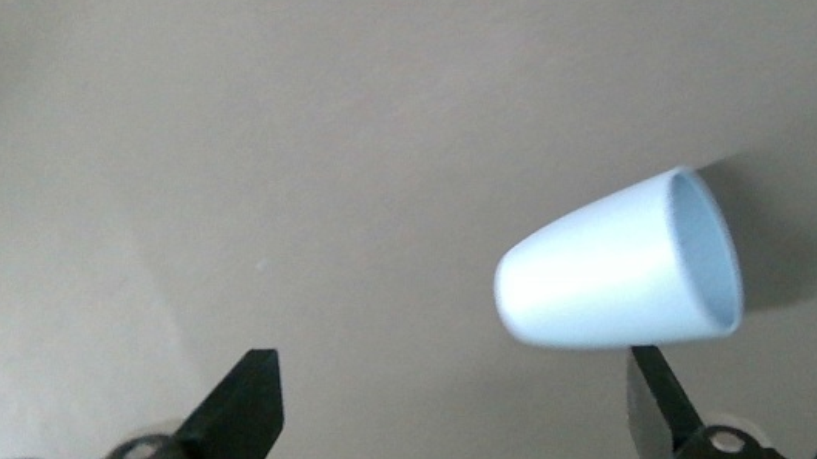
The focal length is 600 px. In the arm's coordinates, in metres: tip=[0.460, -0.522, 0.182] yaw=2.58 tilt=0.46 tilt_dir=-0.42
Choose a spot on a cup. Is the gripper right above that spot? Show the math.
Cup: at (635, 269)
Going straight down, the gripper lands at: (590, 259)
Offset right in the picture ≈ 0.022 m
Offset up in the picture ≈ 0.001 m
Picture right, in the arm's axes = (cos(yaw), sin(yaw)) = (cos(2.58), sin(2.58)) = (-0.846, 0.533)
Picture up, in the arm's axes = (-sin(yaw), cos(yaw)) = (-0.533, -0.846)
Move = offset right × picture right + offset up × picture up = 0.022 × (-0.846, 0.533) + 0.001 × (-0.533, -0.846) = (-0.019, 0.011) m
New position = tip + move = (0.460, -0.522) + (-0.019, 0.011) = (0.441, -0.511) m
Length of the move = √((-0.019)² + 0.011²) = 0.022 m
Lined up (within 0.02 m)? 0.022 ≥ 0.02, so no
